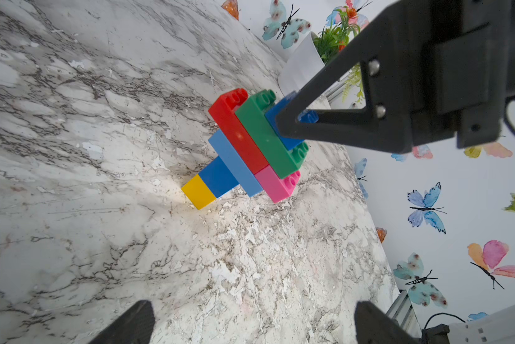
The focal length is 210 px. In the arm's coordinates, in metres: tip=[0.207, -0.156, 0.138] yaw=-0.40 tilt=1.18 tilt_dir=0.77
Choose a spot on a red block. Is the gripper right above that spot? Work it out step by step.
Red block: pixel (251, 145)
Spot straight below the gripper: (147, 318)
Error right in the image: about 0.010 m
Error up in the image: about 0.106 m
Image right, in the arm's axes = (cos(yaw), sin(yaw)) = (cos(-0.40), sin(-0.40)) = (0.921, -0.389)
Image up, in the arm's axes = (-sin(yaw), cos(yaw)) = (0.389, 0.921)
Move = error right * image right + error up * image up = 0.010 * (0.921, -0.389) + 0.106 * (0.389, 0.921) = (0.050, 0.094) m
Goal = tip + move = (0.207, -0.156) + (0.050, 0.094) = (0.257, -0.062) m
Length of the move = sqrt(0.050^2 + 0.094^2) = 0.106 m
Lined up (within 0.02 m)? 0.106 >= 0.02, so no
